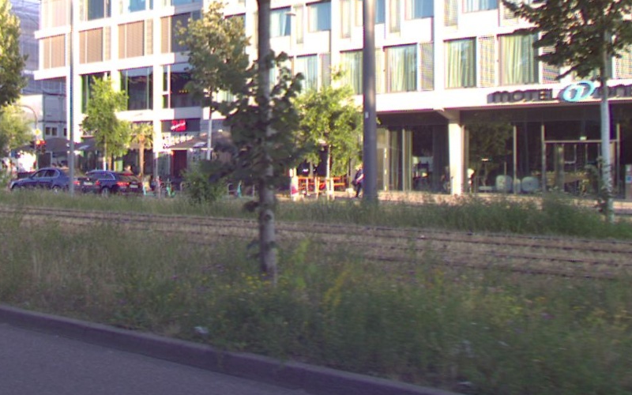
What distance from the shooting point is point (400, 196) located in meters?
17.7

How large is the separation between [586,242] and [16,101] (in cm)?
2063

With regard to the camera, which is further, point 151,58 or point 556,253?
point 151,58

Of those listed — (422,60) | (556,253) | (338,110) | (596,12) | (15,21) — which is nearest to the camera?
(556,253)

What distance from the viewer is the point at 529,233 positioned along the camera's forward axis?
15286 mm

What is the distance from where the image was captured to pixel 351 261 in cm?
895

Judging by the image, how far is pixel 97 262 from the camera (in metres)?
8.90

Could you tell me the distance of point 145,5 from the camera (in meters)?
53.2

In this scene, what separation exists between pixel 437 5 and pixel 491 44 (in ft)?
10.8

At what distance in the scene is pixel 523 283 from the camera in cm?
829

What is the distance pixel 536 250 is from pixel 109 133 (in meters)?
35.1

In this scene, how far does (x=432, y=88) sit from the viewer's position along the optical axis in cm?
4039

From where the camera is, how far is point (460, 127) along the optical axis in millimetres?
41822

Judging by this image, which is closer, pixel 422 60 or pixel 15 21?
pixel 15 21

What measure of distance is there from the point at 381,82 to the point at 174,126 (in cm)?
1607

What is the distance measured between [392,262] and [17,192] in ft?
57.5

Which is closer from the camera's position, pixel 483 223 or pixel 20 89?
pixel 483 223

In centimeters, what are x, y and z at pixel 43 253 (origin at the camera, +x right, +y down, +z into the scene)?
(-329, 68, 925)

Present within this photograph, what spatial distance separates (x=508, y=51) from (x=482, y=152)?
38.7ft

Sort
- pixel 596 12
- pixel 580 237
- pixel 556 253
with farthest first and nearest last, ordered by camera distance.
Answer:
pixel 596 12
pixel 580 237
pixel 556 253

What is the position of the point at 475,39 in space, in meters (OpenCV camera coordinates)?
(7.46, -7.37, 39.37)

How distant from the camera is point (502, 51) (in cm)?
3875

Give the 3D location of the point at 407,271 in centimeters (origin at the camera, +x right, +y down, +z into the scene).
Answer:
(97, 79, 924)
